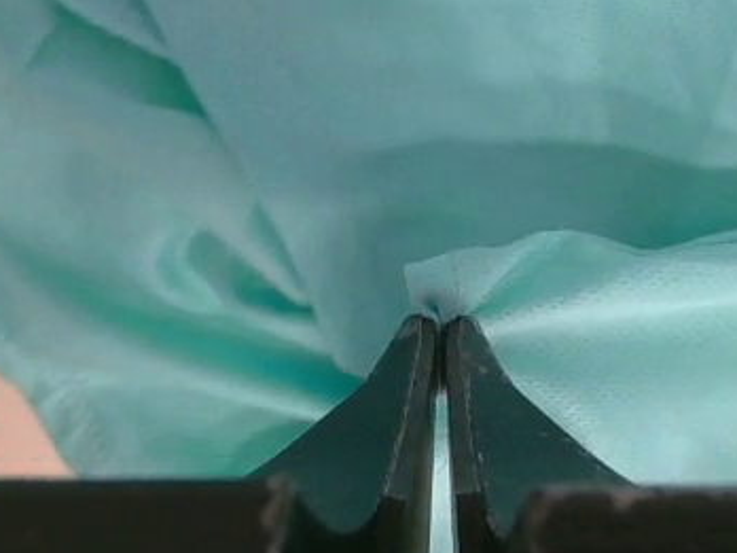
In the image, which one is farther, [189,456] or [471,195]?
[189,456]

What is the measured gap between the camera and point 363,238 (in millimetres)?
181

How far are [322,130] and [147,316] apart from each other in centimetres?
6.5

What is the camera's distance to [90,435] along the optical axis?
0.224 metres

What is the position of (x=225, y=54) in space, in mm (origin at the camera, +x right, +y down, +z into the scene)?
(-27, -43, 162)

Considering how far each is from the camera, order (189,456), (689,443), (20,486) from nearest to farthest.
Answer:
1. (20,486)
2. (689,443)
3. (189,456)

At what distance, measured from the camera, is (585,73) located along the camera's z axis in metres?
0.161

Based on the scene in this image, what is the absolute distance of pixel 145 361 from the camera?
20.6cm

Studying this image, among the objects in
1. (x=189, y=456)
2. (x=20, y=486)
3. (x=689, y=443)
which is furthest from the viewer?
(x=189, y=456)

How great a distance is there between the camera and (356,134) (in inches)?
6.69

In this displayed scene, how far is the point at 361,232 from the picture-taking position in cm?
18.1

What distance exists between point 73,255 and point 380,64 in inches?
3.26

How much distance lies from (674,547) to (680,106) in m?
0.147

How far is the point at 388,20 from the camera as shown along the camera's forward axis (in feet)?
0.512

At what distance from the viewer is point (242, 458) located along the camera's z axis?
0.739ft

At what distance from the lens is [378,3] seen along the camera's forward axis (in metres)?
0.154

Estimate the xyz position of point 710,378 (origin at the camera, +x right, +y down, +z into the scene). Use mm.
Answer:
(81, 24, 192)

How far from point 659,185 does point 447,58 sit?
5.5cm

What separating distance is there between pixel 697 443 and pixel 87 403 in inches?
6.05

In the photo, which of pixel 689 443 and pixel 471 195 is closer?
pixel 471 195

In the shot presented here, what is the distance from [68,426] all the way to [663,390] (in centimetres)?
15.0

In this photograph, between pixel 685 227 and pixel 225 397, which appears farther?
pixel 225 397

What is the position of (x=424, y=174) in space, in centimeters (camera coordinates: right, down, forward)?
(1.2, -2.2, 17.5)
